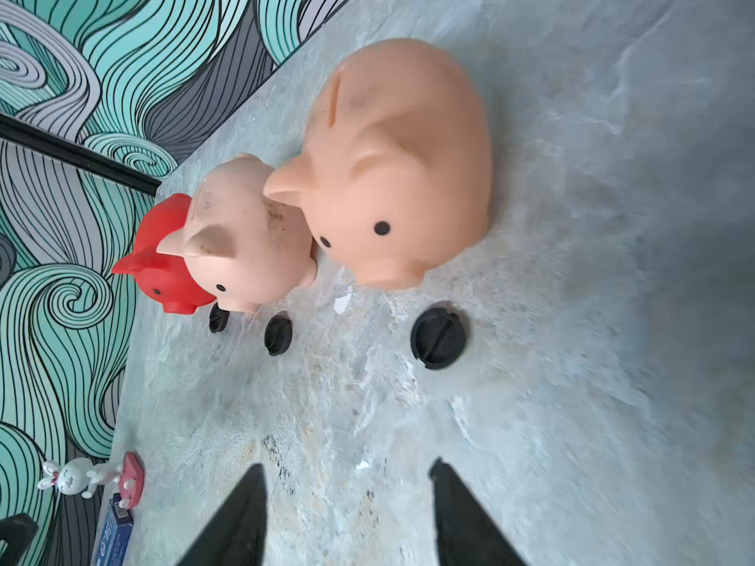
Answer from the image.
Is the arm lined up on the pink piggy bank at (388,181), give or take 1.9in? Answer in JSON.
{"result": false}

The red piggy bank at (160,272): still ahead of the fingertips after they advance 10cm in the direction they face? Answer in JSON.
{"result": true}

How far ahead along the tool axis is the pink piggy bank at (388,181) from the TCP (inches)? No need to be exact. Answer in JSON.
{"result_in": 3}

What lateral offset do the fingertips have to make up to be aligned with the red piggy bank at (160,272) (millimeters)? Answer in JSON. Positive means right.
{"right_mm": -180}

